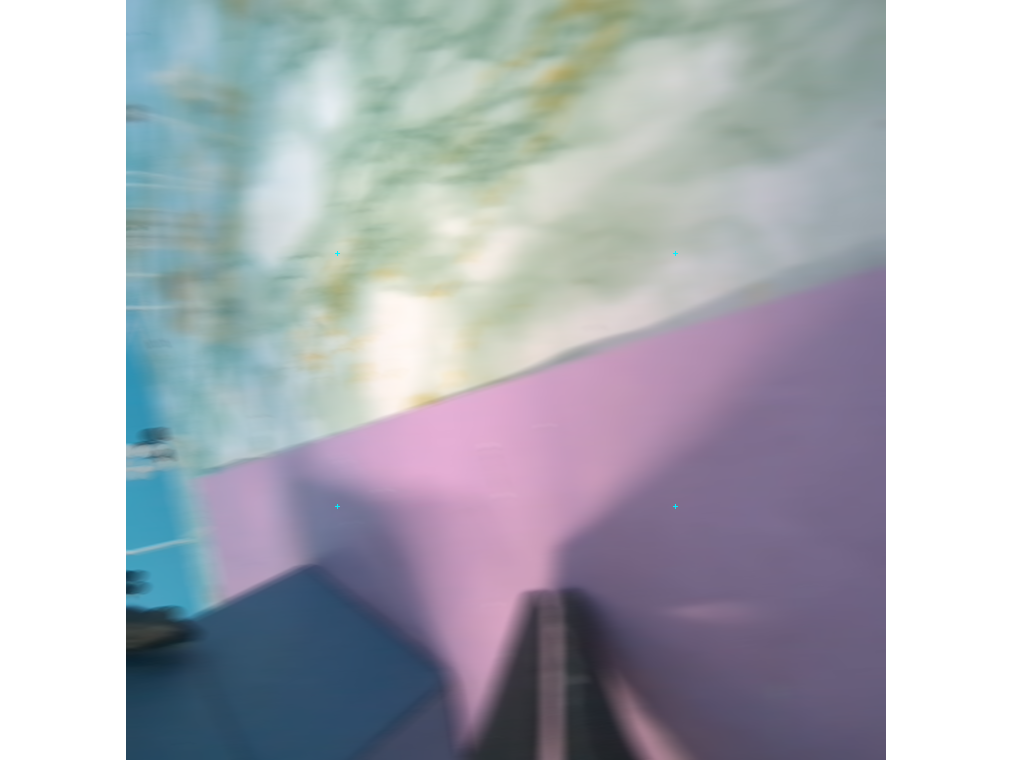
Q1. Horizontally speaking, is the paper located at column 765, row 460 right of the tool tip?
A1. Yes

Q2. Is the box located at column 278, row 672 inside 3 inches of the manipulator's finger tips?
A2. No

